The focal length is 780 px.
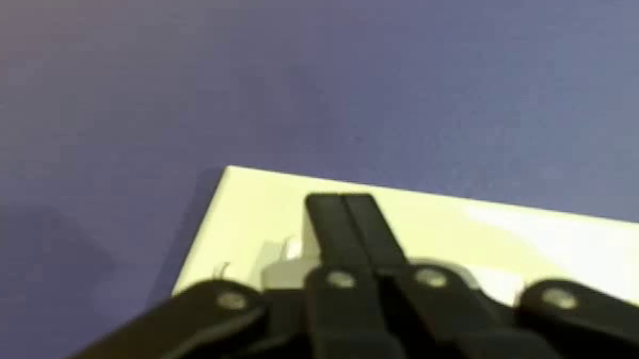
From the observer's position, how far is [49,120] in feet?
0.981

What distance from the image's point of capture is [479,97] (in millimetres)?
273

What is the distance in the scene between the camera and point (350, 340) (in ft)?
0.349

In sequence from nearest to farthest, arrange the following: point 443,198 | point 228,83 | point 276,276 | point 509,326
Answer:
point 509,326
point 276,276
point 443,198
point 228,83

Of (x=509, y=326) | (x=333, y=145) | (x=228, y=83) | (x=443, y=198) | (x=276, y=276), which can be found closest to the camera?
(x=509, y=326)

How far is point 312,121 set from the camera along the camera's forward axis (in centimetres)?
27.8

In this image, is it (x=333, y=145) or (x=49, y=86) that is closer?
(x=333, y=145)

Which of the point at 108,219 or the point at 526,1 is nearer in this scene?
the point at 108,219

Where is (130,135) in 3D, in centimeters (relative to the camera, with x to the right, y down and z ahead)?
(-7.1, -1.6, 28.7)

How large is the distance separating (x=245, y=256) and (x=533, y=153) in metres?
0.095

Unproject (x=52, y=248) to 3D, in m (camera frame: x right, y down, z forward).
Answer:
(-0.091, 0.024, 0.257)

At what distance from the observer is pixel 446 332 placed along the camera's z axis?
0.376 ft

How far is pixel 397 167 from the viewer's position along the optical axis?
0.849 feet

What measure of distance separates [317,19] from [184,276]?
0.416ft

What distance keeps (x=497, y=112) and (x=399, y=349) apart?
0.576 feet

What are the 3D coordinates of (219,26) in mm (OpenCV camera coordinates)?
(-42, -64, 321)

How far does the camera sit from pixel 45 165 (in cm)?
28.3

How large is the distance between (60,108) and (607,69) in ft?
0.655

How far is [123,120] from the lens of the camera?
0.960 ft

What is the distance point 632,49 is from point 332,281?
190mm

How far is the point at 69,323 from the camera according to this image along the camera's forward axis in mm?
237

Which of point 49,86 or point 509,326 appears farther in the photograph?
point 49,86

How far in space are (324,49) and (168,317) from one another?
7.93 inches
